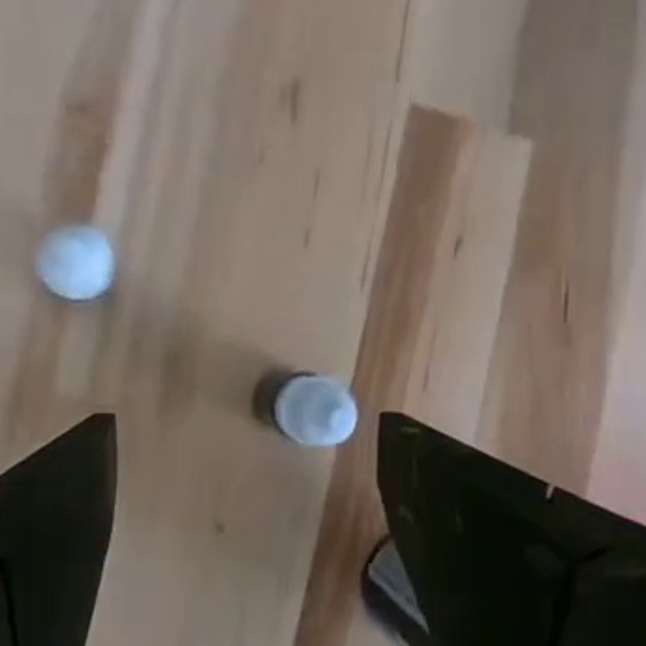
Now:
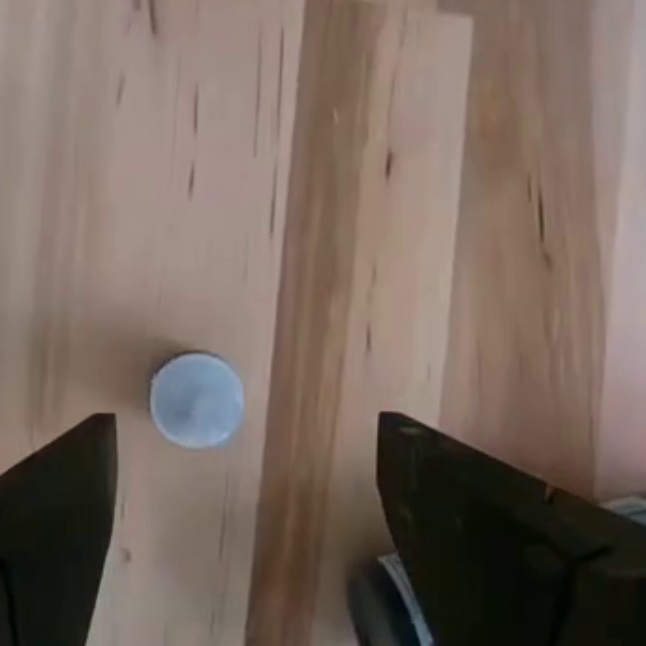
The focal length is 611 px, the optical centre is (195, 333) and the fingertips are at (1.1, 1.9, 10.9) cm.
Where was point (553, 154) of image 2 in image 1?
[579, 258]
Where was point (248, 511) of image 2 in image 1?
[318, 501]
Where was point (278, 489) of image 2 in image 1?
[343, 486]
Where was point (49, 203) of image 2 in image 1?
[198, 238]
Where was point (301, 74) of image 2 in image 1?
[398, 171]
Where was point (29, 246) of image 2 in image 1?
[177, 269]
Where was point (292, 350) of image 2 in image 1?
[366, 381]
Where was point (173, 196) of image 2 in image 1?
[292, 246]
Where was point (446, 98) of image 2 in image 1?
[505, 202]
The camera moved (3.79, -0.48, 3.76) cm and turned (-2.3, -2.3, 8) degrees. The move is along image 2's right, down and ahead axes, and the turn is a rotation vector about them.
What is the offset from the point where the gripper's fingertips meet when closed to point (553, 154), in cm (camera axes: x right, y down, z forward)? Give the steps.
Match in image 1: (579, 258)
Lens distortion: small
Without the rotation = (579, 258) rotated by (2.3, 2.3, -8) degrees = (601, 174)
Parallax in x = 601 - 553 = 48 px
Pixels from centre = 601 - 195 = 406 px
Depth = (focal length · move right - pixels from centre · move ahead) / parallax = (611 · 3.79 - 406 · 3.76) / 48 = (2315.69 - 1526.56) / 48 = 789.13 / 48 = 16.4 cm
Right of the camera = (x - centre x) · depth / focal length = (553 - 195) · 16.4 / 611 = 9.6 cm
Down from the camera = (y - centre y) · depth / focal length = (154 - 333) · 16.4 / 611 = -4.8 cm
Offset = (right, down, depth) - fingertips = (9.6, -4.8, 16.4) - (1.1, 1.9, 10.9) = (8.5, -6.7, 5.5) cm
Is that point where the fingertips would close? no
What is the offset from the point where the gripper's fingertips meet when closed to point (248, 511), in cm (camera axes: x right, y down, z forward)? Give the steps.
Match in image 1: (318, 501)
Lens distortion: small
Without the rotation = (318, 501) rotated by (2.3, 2.3, -8) degrees = (363, 456)
Parallax in x = 363 - 248 = 115 px
Pixels from centre = 363 - 195 = 168 px
Depth = (focal length · move right - pixels from centre · move ahead) / parallax = (611 · 3.79 - 168 · 3.76) / 115 = (2315.69 - 631.68) / 115 = 1684.01 / 115 = 14.6 cm
Right of the camera = (x - centre x) · depth / focal length = (248 - 195) · 14.6 / 611 = 1.3 cm
Down from the camera = (y - centre y) · depth / focal length = (511 - 333) · 14.6 / 611 = 4.3 cm
Offset = (right, down, depth) - fingertips = (1.3, 4.3, 14.6) - (1.1, 1.9, 10.9) = (0.2, 2.4, 3.7) cm
Is that point where the fingertips would close? no
